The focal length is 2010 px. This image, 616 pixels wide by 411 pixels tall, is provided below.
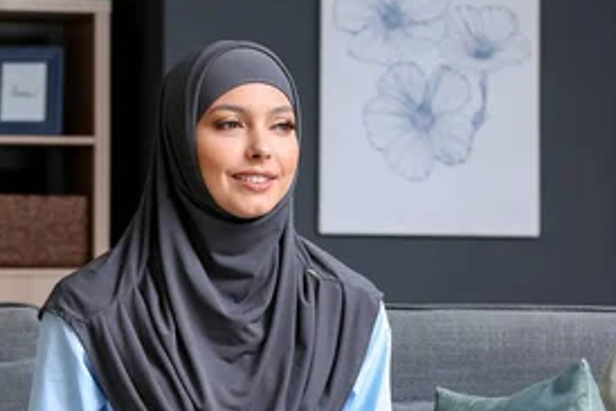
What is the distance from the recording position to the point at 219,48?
2743mm

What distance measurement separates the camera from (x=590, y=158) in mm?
5918

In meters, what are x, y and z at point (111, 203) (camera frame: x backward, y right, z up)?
(-6.22, -0.61, 0.01)

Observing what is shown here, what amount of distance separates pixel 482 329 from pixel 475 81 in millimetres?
2621

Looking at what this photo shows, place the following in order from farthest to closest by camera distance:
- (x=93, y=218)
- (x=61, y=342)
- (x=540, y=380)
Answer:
(x=93, y=218)
(x=540, y=380)
(x=61, y=342)

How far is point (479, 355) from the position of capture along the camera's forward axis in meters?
3.23

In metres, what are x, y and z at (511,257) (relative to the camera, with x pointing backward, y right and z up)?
(-5.84, 0.59, -0.15)

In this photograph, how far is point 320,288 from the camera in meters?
2.78

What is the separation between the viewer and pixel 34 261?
565 cm

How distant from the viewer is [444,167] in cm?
578

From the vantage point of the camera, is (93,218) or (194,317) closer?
(194,317)

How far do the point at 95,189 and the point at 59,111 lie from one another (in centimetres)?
26

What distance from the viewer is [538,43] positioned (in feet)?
19.2

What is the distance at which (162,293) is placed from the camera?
2699 millimetres

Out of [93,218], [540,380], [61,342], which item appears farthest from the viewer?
[93,218]

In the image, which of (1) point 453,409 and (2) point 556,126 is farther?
(2) point 556,126

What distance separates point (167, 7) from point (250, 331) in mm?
3053

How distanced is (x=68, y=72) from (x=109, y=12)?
46cm

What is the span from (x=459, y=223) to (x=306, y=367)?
313 cm

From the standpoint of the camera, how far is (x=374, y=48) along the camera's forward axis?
18.8ft

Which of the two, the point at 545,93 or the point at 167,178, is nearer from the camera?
the point at 167,178

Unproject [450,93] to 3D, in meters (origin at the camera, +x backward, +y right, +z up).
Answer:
(-5.78, 0.41, 0.32)

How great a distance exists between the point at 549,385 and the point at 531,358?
0.33 meters
